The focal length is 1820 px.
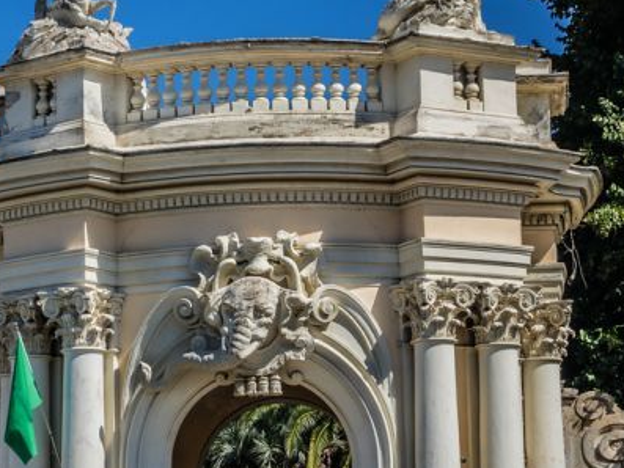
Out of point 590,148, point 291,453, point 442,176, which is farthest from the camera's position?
point 291,453

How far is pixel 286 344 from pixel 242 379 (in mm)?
525

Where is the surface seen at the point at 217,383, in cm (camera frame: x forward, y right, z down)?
(1692, -87, 139)

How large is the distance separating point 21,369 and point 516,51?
18.0ft

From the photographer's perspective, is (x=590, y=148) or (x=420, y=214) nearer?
(x=420, y=214)

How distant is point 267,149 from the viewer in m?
16.5

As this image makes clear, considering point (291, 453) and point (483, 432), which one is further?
point (291, 453)

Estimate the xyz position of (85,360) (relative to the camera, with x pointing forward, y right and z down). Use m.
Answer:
(16.61, -2.07, 1.16)

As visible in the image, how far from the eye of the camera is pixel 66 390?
54.7 feet

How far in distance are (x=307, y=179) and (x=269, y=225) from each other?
57 centimetres

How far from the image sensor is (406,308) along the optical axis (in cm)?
1669

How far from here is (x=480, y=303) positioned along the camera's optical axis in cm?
1682

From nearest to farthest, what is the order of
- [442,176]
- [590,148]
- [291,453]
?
[442,176] < [590,148] < [291,453]

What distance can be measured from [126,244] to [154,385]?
4.50ft

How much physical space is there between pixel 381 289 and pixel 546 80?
3158mm

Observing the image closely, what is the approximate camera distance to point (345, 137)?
16949mm

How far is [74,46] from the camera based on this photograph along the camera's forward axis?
1710cm

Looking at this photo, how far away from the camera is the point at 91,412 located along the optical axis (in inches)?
654

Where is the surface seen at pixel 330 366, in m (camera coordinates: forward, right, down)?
(16.84, 0.17, 1.22)

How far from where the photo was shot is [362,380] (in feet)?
55.0

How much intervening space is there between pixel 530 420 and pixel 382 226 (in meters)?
2.72

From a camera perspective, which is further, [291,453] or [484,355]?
[291,453]

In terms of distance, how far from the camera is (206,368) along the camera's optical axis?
54.6 ft
